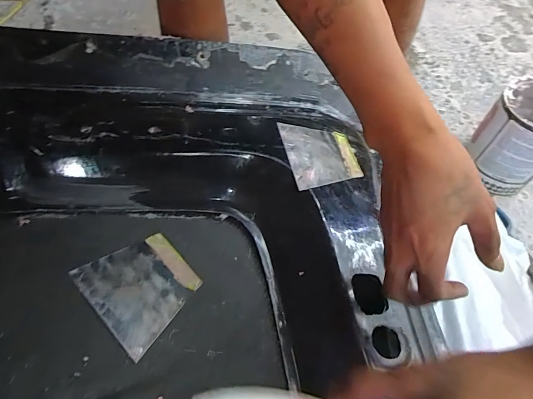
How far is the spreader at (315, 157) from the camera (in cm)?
47.0
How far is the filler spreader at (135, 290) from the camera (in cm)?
37.4
